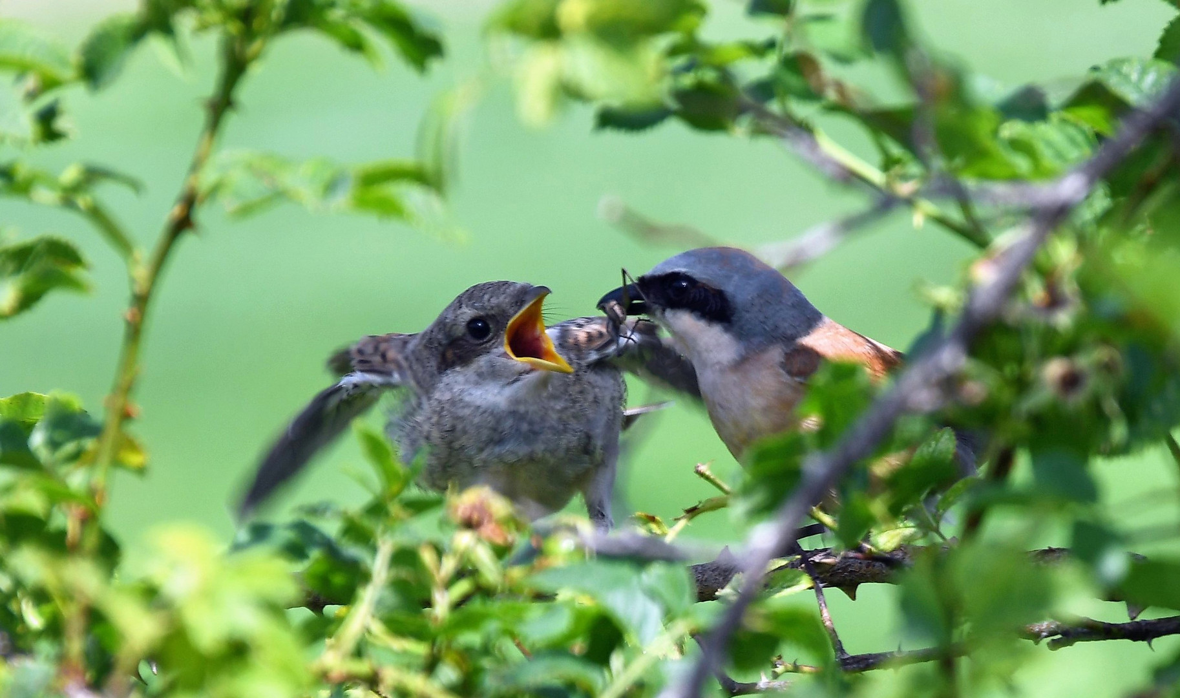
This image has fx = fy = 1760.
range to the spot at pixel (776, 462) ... 0.287 m
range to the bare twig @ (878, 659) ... 0.367 m
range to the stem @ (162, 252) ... 0.307 m
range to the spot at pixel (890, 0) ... 0.289 m
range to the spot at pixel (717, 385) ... 0.519 m
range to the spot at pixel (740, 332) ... 0.530 m
